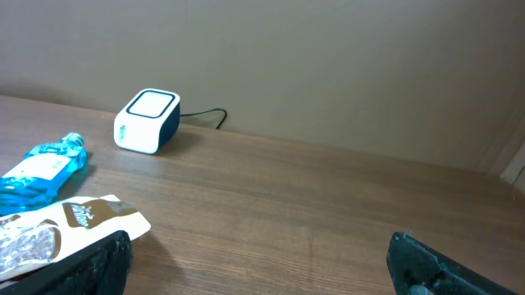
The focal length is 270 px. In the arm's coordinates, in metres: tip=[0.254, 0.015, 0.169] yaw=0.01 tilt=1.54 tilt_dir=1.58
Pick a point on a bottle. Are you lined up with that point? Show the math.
Bottle: at (34, 180)
Spot straight below the gripper: below the image
Gap right in the image ≈ -0.266 m
Gap up in the image ≈ 0.204 m
Image right, in the arm's axes = (cos(yaw), sin(yaw)) = (cos(0.01), sin(0.01)) = (1.000, 0.010)
Image up, in the arm's axes = (-sin(yaw), cos(yaw)) = (-0.010, 1.000)
Move = gap right × image right + gap up × image up = -0.266 × (1.000, 0.010) + 0.204 × (-0.010, 1.000) = (-0.268, 0.201) m
Target = tip + move = (0.254, 0.015) + (-0.268, 0.201) = (-0.014, 0.216) m
Distance to move = √((-0.268)² + 0.201²) = 0.335 m
Lined up (within 0.02 m)? 0.335 ≥ 0.02, so no
